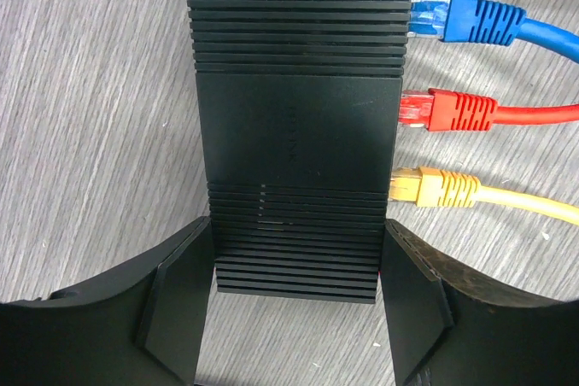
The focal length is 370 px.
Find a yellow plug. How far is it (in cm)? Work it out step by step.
Position in the image: (430, 187)
Opposite edges: (431, 206), (437, 169)
Size in the image = √((437 − 431)² + (206 − 169)²) = 37 px
Actual size ≈ 1.4 cm
Depth = focal length × actual size / size in the image = 370 × 1.4 / 37 = 14.0 cm
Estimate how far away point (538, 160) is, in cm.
16.4
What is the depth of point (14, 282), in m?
0.185
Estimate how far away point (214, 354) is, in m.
0.188
